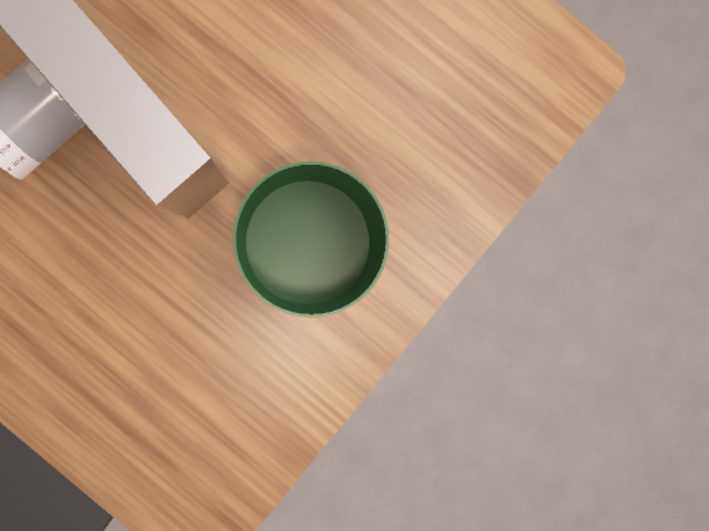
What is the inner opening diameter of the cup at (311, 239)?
75 mm
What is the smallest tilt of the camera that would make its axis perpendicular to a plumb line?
85 degrees
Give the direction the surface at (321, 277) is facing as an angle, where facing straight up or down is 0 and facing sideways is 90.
0 degrees
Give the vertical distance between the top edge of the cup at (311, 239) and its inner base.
65 mm
